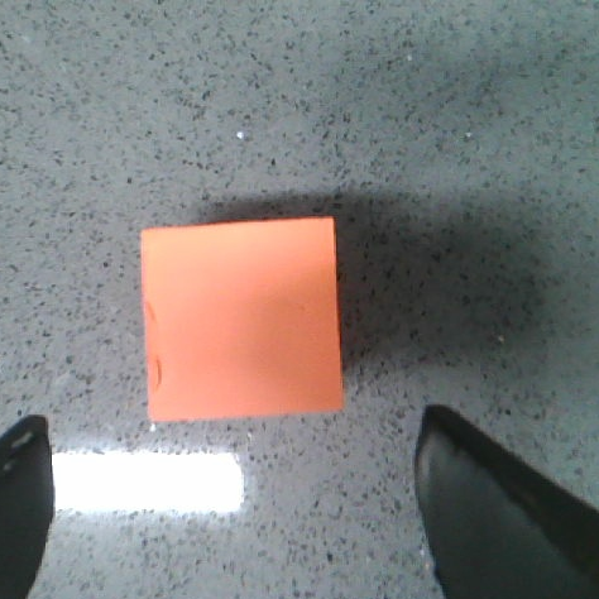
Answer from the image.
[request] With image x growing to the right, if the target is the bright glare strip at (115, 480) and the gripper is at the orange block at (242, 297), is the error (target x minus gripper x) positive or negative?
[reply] Negative
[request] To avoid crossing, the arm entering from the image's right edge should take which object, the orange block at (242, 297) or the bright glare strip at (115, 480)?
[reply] The orange block
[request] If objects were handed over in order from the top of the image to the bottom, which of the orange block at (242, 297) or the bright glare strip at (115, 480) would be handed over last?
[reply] The bright glare strip
